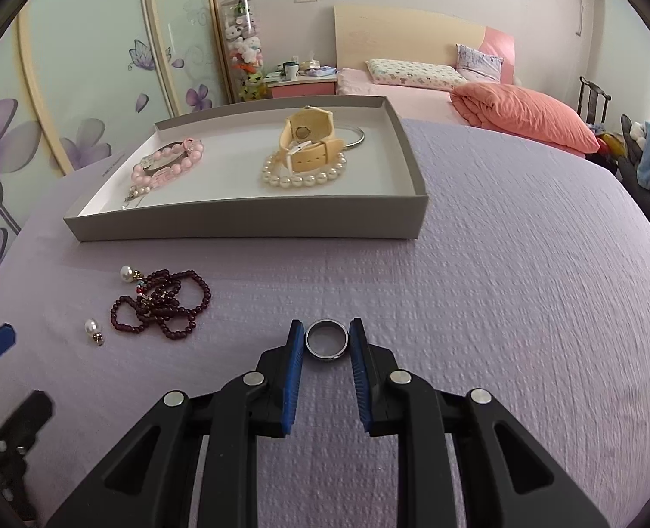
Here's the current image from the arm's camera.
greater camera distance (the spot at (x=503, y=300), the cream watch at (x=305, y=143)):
The cream watch at (x=305, y=143).
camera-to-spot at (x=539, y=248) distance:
0.154 meters.
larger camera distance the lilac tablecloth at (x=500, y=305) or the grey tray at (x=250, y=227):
The grey tray.
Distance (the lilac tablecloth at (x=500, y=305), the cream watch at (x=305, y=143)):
0.178 meters.
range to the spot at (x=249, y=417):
0.065 meters.
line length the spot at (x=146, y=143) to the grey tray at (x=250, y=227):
0.274 meters.
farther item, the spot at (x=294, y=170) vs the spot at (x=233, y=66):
The spot at (x=233, y=66).
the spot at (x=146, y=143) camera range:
0.280 meters.
